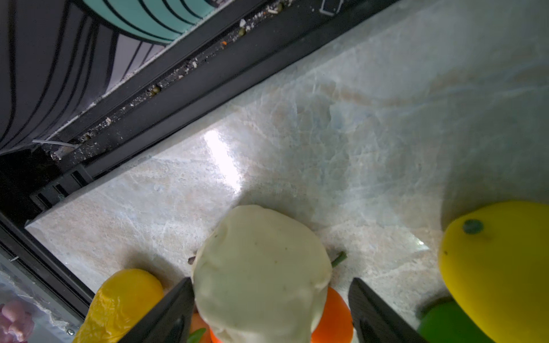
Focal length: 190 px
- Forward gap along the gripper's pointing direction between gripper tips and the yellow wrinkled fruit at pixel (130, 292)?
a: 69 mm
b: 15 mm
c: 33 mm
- c: 33 mm
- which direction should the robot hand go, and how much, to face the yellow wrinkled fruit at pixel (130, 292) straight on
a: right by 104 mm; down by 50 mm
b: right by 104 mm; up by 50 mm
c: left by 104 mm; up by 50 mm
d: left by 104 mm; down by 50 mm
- d: left by 104 mm; down by 50 mm
